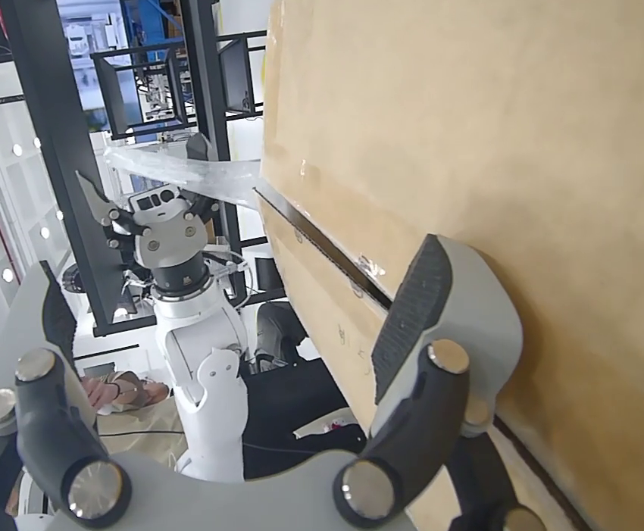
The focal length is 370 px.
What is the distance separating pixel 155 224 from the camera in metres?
0.32

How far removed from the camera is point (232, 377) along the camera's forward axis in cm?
40.3

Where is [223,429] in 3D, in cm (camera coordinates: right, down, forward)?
(-11.1, 18.8, 42.3)

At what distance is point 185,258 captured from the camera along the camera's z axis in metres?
0.34

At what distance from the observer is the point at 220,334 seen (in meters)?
0.39

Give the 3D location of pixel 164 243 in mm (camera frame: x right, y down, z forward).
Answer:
(-146, -16, 327)

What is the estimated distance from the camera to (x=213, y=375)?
1.287 feet

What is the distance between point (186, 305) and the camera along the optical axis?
0.36 m

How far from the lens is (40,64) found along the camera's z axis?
55.5cm

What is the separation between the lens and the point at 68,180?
626 mm

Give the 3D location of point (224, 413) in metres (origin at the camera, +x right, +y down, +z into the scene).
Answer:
(-0.108, 0.167, 0.414)

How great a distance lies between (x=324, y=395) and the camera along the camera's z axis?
0.91 m
